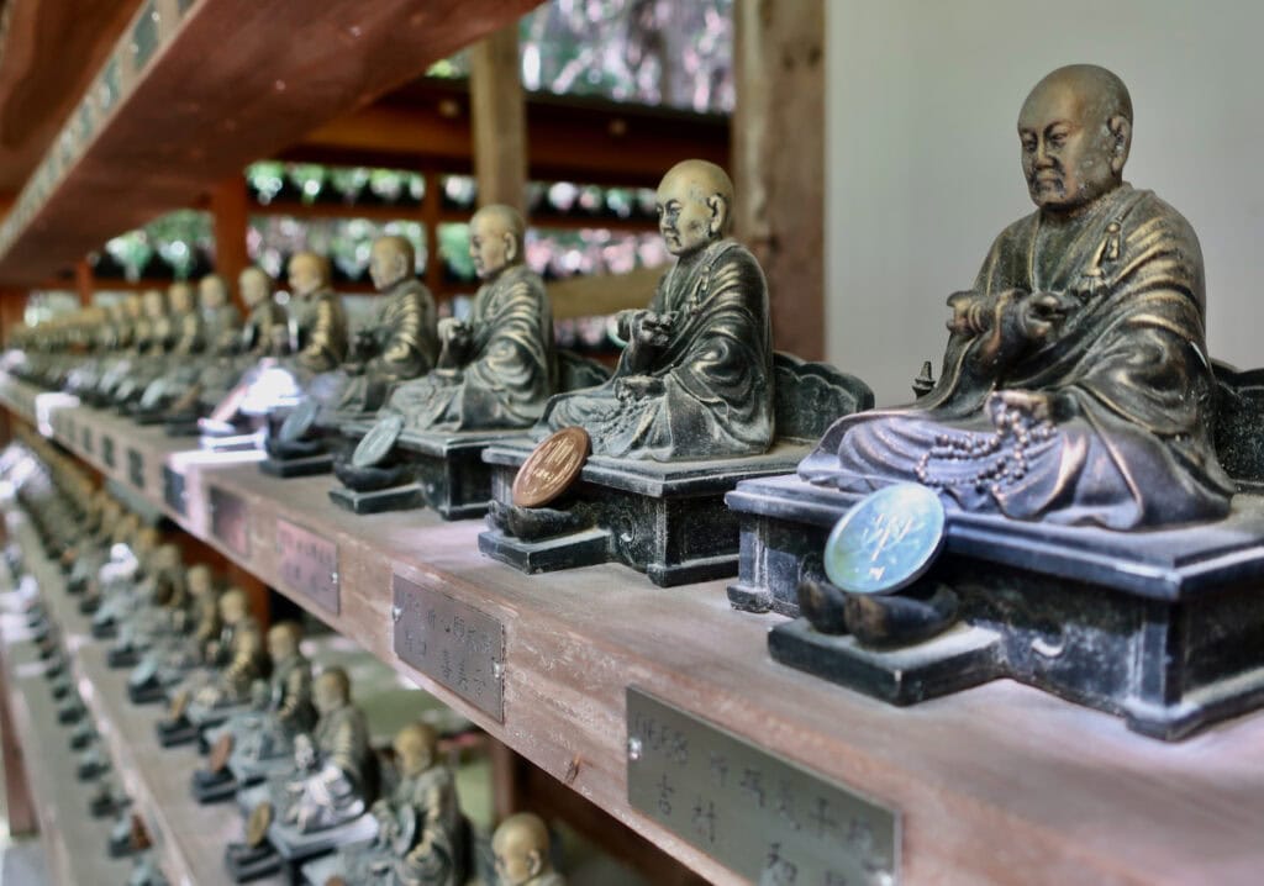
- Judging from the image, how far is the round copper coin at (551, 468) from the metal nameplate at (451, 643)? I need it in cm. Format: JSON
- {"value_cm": 4.5}
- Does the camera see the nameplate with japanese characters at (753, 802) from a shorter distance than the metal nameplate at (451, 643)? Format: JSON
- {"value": true}
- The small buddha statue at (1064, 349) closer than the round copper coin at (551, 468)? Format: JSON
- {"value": true}
